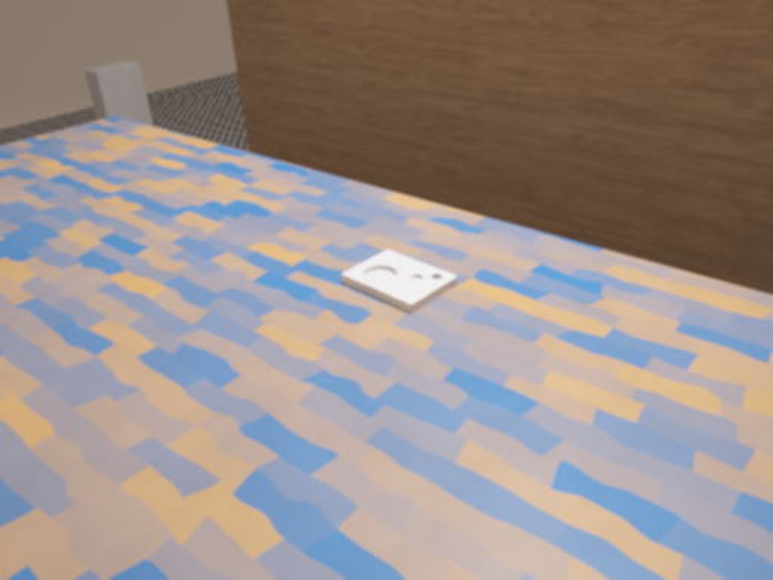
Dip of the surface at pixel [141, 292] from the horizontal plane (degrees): 0°
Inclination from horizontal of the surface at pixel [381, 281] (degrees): 8°
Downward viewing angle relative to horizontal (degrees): 30°
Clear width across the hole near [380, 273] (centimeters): 3.6 centimetres
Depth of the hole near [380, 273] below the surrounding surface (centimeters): 0.5 centimetres
